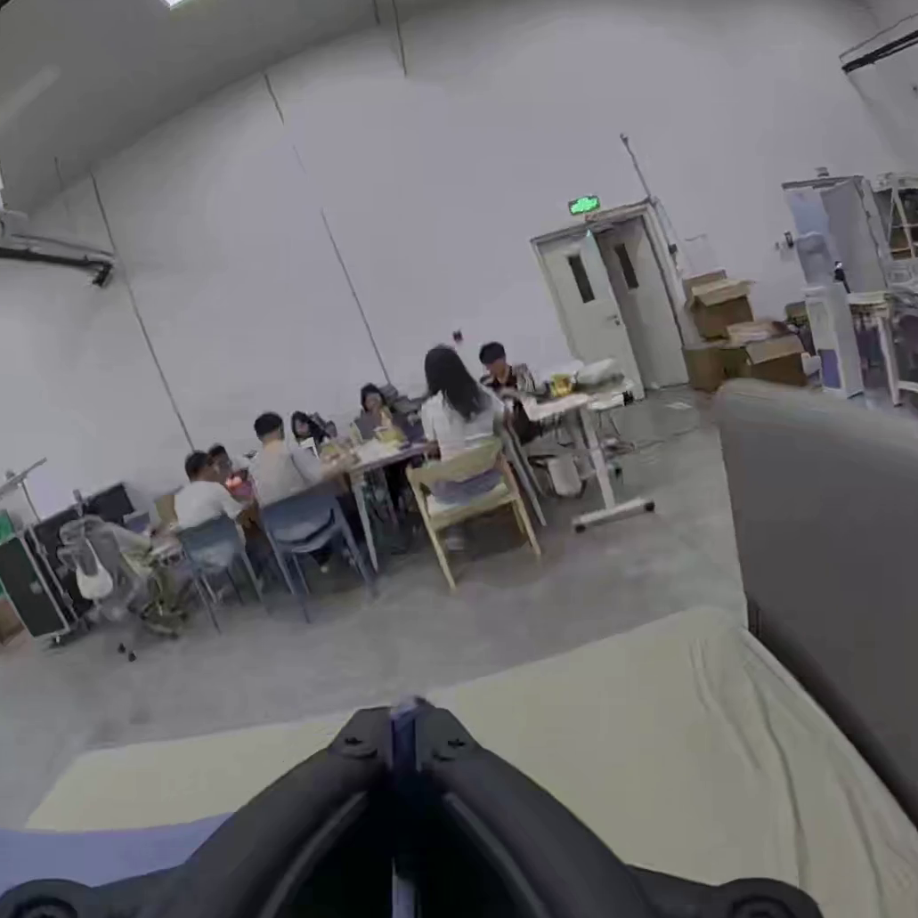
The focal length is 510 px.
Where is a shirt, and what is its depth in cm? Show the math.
Position in the image: (282, 470)
Edges: (251, 478), (314, 457)
Span in the image = √((314 − 251)² + (478 − 457)²) = 66 px
True span ≈ 41.9 cm
Distance from the camera = focal length × true span / span in the image = 510 × 41.9 / 66 = 323.8 cm
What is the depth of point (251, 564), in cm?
379.7
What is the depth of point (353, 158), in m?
4.88
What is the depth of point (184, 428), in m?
5.95
